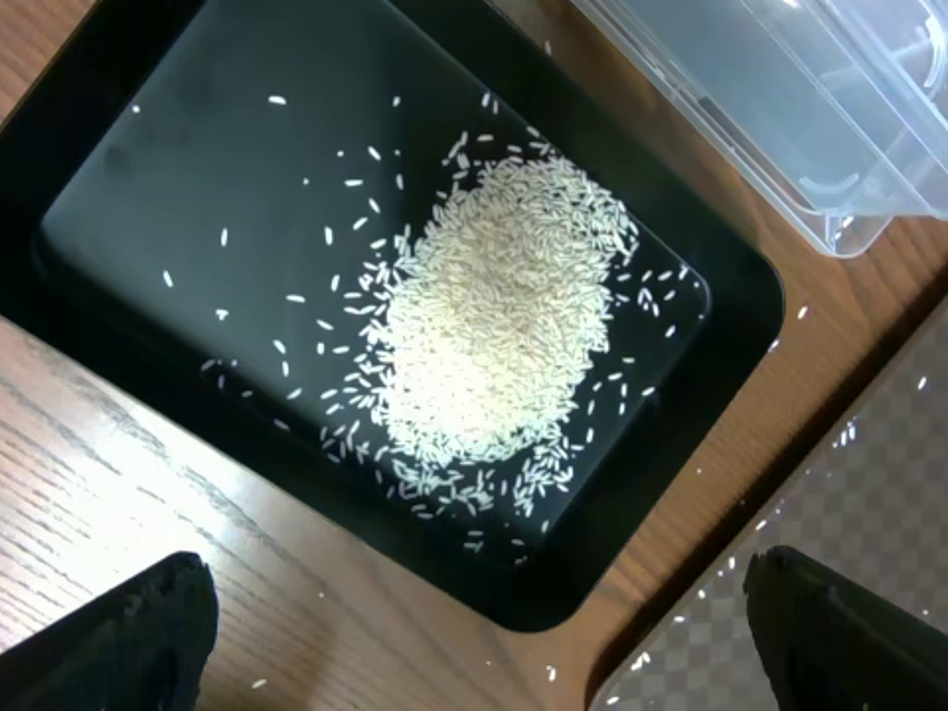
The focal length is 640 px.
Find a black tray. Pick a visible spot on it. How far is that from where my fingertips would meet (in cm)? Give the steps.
Where the fingertips would meet: at (470, 584), depth ≈ 9.5 cm
Black tray: at (145, 155), depth ≈ 24.6 cm
Ahead = object depth - fingertip depth = 24.6 - 9.5 = 15.1 cm
Right of the fingertips ≈ -12.7 cm
Down from the fingertips ≈ -11.2 cm
Total distance = sqrt(ahead^2 + right^2 + down^2) = sqrt(15.1^2 + (-12.7)^2 + (-11.2)^2) = 22.7 cm
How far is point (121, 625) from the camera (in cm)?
7.9
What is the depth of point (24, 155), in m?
0.216
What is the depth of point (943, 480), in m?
0.348
